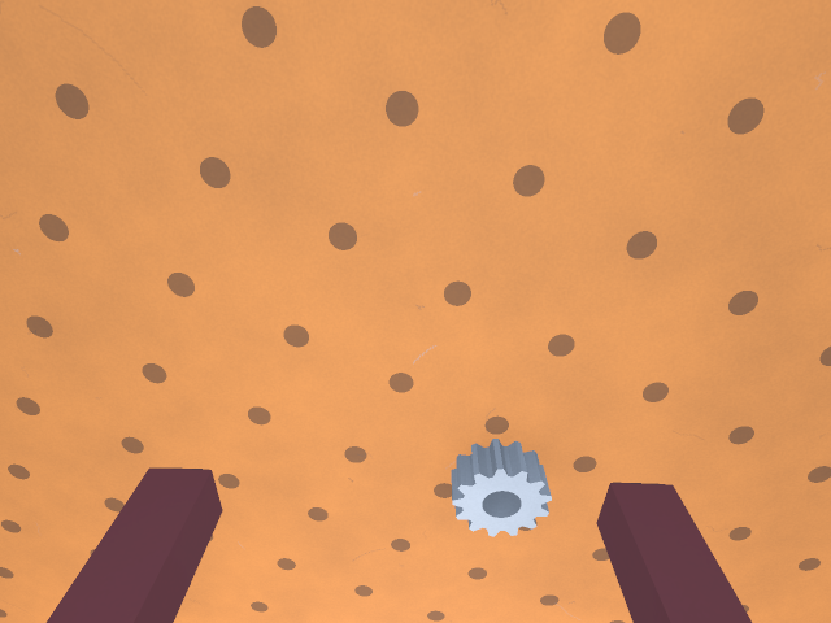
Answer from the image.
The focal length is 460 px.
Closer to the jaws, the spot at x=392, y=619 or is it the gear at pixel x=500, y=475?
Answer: Out of the spot at x=392, y=619 and the gear at pixel x=500, y=475, the TCP is closer to the gear at pixel x=500, y=475.
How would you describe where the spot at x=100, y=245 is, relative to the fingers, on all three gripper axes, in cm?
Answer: In the end effector's own frame, reaching the spot at x=100, y=245 takes a move of 9.0cm left, 3.8cm up and 5.2cm forward.
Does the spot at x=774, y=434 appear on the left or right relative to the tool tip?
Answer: The spot at x=774, y=434 is positioned to the gripper's right.
